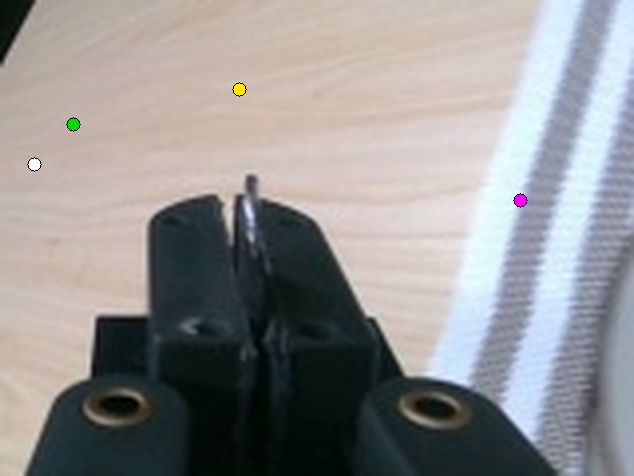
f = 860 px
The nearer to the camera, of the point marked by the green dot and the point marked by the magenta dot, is the point marked by the magenta dot.
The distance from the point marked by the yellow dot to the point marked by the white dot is 19 cm.
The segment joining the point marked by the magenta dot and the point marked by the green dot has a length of 33 cm.
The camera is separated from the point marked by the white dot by 54 cm.
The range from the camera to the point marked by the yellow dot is 42 cm.
